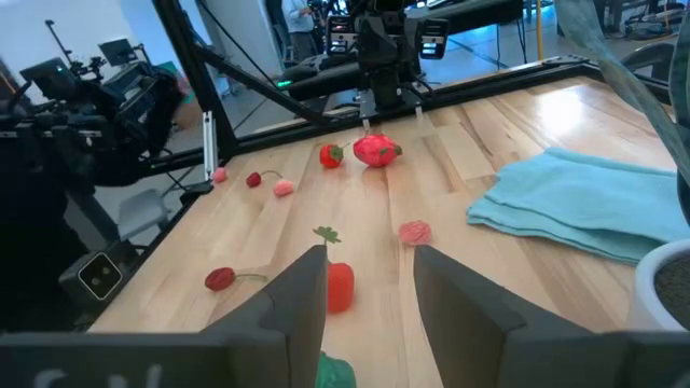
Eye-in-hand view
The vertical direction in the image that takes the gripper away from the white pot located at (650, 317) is up.
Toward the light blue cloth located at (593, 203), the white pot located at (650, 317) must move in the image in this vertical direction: up.
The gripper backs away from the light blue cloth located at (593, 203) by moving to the left.
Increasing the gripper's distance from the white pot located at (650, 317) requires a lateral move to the left.
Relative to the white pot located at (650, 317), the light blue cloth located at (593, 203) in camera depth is farther.
